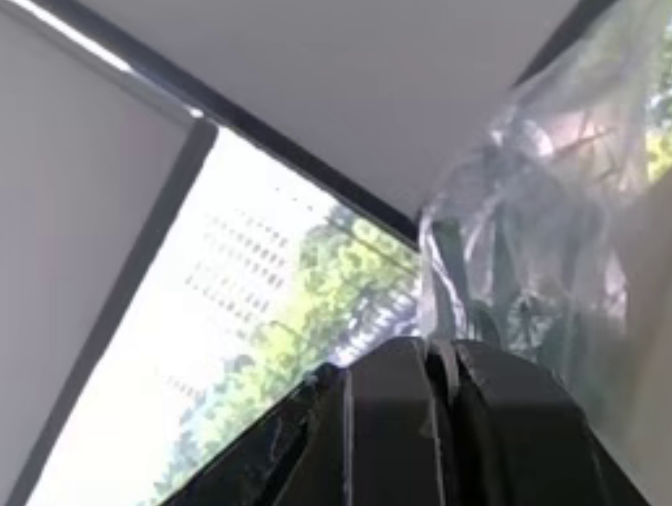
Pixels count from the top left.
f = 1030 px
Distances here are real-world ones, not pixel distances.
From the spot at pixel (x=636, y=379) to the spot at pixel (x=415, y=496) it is 48 cm.
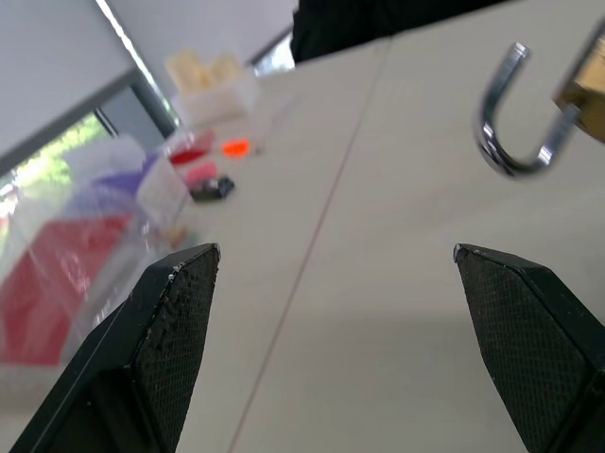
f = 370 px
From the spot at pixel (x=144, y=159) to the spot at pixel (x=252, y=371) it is 23 cm.
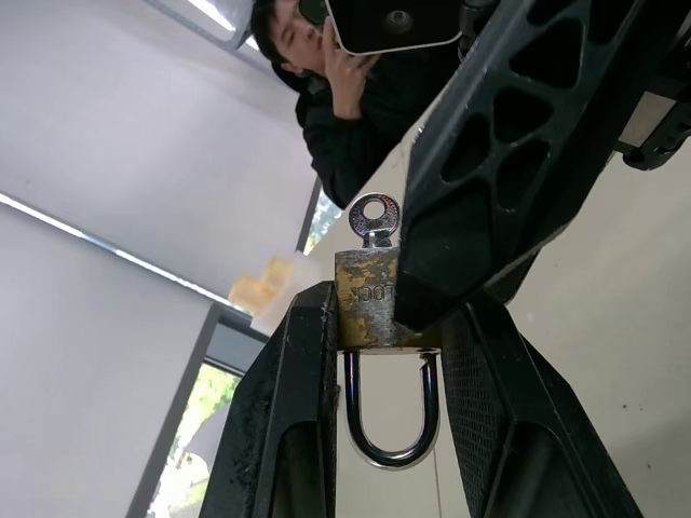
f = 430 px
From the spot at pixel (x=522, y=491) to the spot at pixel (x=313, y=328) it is 4 cm.
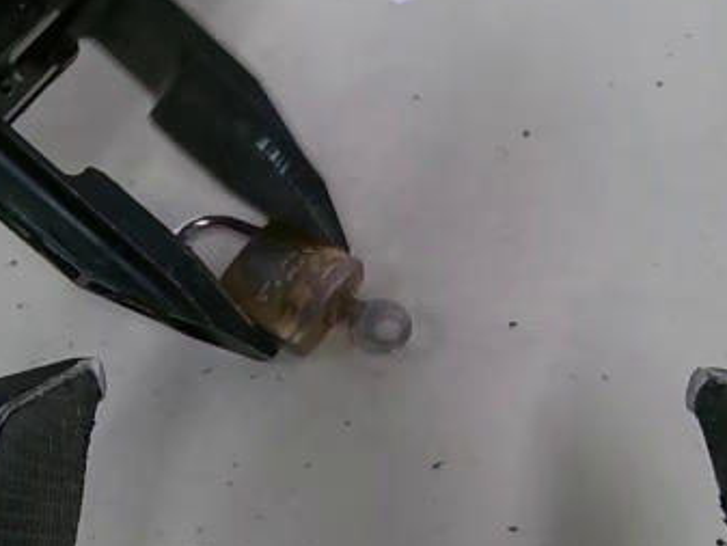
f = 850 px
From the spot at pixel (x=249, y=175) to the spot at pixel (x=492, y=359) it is 6 cm.
